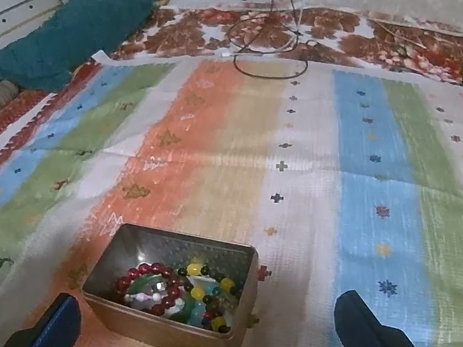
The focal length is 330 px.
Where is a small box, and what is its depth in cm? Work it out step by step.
Position in the image: (135, 244)
Opposite edges: (154, 345), (185, 235)
Span in pixels = sqrt((185 - 154)^2 + (345 - 235)^2) = 114 px
Actual span: about 10.8 cm
Depth = focal length * actual span / span in pixels = 330 * 10.8 / 114 = 31.3 cm
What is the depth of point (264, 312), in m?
0.308
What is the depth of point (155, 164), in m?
0.483
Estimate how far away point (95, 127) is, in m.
0.589
